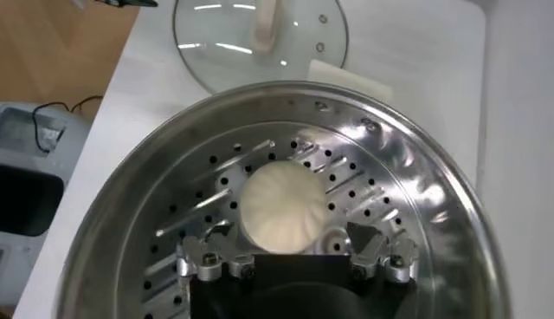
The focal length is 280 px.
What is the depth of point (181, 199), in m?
0.247
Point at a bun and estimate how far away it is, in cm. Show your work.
Position in the image: (285, 207)
Edges: (261, 248), (304, 167)
Size in pixels = √((304 − 261)² + (248 − 167)²) = 92 px
Physical size ≈ 7.3 cm
Depth = focal length × physical size ÷ size in pixels = 280 × 7.3 ÷ 92 = 22.2 cm
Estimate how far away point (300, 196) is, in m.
0.219
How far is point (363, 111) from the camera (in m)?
0.223
